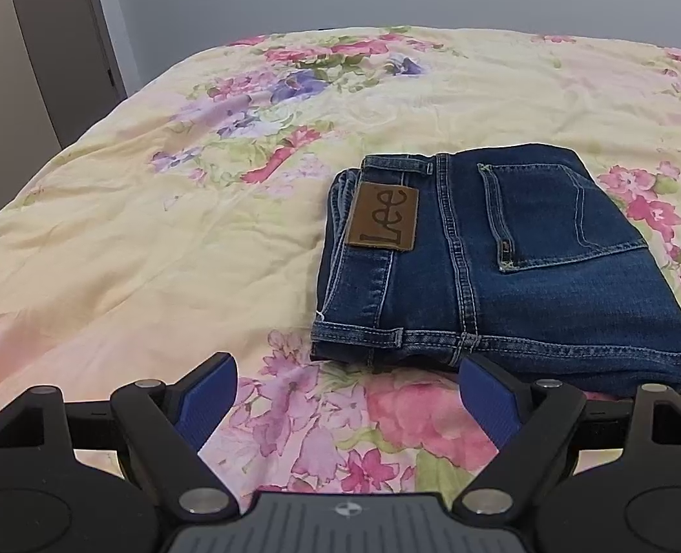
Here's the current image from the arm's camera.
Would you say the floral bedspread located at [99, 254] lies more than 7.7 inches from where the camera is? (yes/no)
Yes.

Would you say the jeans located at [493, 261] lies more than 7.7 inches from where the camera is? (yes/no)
Yes.

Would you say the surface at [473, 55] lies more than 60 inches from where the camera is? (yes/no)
No.

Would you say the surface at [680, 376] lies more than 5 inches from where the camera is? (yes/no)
Yes.

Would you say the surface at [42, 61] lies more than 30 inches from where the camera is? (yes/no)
Yes.

